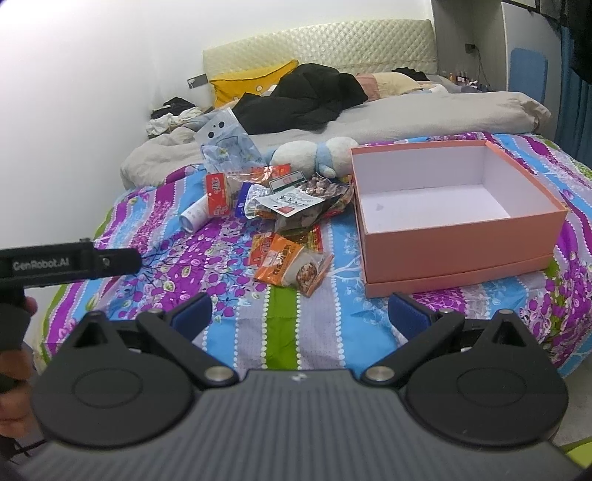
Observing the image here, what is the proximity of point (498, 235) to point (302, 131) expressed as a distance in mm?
774

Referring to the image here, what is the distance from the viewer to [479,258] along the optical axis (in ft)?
1.084

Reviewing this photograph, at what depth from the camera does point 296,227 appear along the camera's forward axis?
22.34 inches

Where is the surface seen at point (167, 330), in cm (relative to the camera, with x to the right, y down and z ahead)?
(-4.1, 3.1, 7.2)

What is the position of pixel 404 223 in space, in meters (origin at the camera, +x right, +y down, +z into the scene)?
(0.205, -0.011, 0.518)

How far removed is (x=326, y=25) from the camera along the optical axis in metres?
1.629

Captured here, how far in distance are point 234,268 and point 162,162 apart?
687 millimetres

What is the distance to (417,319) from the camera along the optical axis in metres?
0.095

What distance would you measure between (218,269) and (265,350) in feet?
0.669

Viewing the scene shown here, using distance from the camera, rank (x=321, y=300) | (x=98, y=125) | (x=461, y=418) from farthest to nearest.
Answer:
1. (x=98, y=125)
2. (x=321, y=300)
3. (x=461, y=418)

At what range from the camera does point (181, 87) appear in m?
1.964

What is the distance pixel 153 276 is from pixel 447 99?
1201 millimetres

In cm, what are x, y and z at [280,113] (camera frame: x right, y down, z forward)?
(-7.5, -42.8, 95.5)

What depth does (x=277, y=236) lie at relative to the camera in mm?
505

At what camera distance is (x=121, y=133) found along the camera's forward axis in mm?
1450

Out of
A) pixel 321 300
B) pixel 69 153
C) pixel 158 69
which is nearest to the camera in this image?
pixel 321 300

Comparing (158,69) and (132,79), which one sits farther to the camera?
(158,69)

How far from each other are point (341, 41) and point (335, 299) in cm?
199.0

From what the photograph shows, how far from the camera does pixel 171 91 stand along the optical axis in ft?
6.475

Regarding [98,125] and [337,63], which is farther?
[337,63]

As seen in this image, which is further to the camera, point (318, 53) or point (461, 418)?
point (318, 53)

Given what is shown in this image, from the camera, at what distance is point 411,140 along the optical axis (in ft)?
2.325

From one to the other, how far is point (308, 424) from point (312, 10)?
2313 mm
